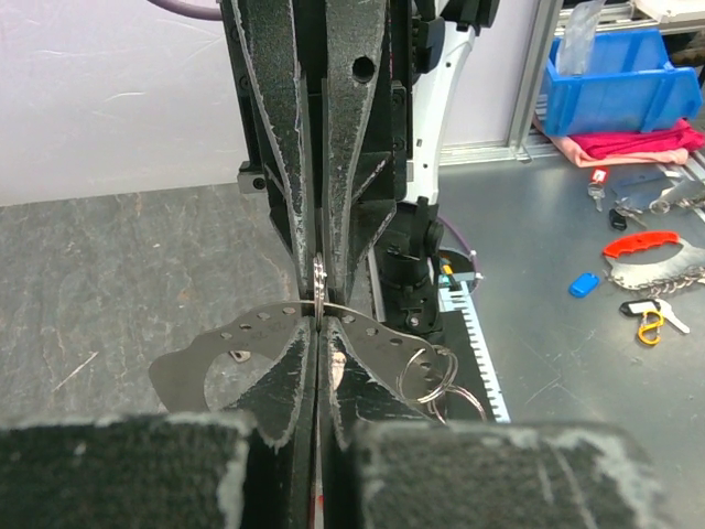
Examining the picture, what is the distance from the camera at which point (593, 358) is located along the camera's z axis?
1.901 feet

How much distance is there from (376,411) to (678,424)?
1.894 feet

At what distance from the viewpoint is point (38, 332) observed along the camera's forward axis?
0.631m

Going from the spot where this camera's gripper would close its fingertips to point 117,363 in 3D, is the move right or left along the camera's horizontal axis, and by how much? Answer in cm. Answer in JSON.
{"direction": "left", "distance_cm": 29.3}

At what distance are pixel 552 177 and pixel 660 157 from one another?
0.184 metres

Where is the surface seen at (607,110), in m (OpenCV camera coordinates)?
(0.421, -0.255, 0.811)

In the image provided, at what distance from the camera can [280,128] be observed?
0.157 meters

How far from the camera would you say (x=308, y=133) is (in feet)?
0.514

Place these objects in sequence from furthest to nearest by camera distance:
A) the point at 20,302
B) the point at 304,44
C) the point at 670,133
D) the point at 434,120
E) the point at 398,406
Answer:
the point at 670,133 > the point at 20,302 > the point at 434,120 > the point at 304,44 > the point at 398,406

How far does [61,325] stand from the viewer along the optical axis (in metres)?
0.638

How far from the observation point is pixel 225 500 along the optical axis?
0.030 m

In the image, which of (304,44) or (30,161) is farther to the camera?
(30,161)

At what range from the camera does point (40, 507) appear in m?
0.029

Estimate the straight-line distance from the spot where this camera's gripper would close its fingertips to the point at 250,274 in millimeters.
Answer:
561

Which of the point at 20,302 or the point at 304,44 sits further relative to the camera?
the point at 20,302

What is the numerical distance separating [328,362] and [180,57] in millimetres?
755

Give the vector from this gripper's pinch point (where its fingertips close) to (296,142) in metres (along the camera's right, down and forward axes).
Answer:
(-0.008, -0.059, 0.007)

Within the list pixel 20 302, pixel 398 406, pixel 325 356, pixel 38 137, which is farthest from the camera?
pixel 38 137

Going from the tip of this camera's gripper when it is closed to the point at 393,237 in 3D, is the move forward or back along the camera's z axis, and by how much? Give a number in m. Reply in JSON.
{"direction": "forward", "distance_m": 0.426}

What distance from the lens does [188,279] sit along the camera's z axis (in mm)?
692

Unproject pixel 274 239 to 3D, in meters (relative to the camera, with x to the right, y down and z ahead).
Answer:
(-0.123, -0.039, 0.744)

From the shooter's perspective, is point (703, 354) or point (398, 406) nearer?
point (398, 406)

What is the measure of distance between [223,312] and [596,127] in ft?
2.279

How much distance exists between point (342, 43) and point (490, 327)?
51.5 cm

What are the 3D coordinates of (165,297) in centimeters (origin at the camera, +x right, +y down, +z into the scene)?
(-26.9, 4.7, 66.8)

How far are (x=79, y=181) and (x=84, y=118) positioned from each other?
0.452 ft

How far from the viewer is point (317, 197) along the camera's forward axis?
0.153 m
